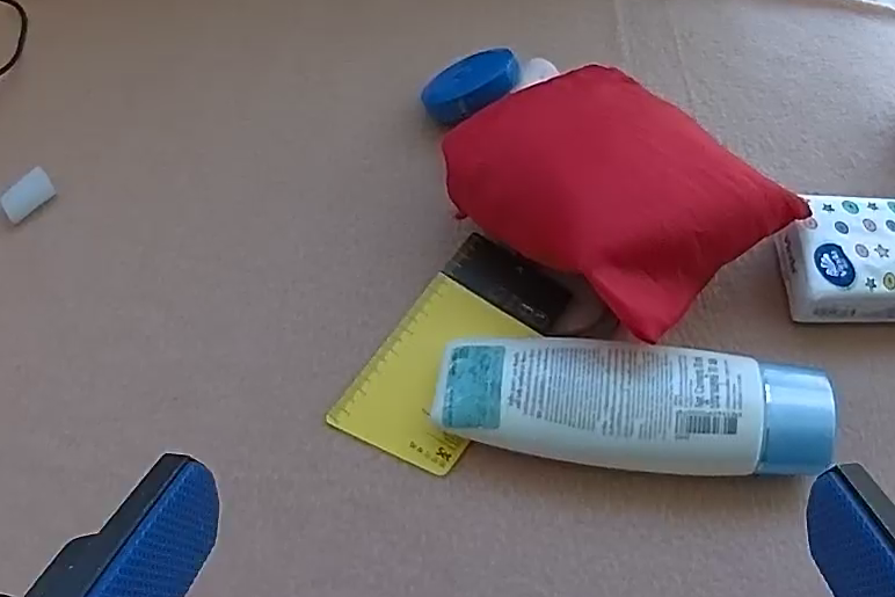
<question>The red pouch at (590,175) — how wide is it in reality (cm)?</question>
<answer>About 11.3cm.</answer>
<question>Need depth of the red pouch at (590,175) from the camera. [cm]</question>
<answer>About 26.1cm.</answer>
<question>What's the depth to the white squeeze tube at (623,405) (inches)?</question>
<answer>About 9.4in.</answer>
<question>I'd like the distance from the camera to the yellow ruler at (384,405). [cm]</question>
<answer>About 26.1cm.</answer>
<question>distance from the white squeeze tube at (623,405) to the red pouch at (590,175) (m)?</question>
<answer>About 0.084m.</answer>
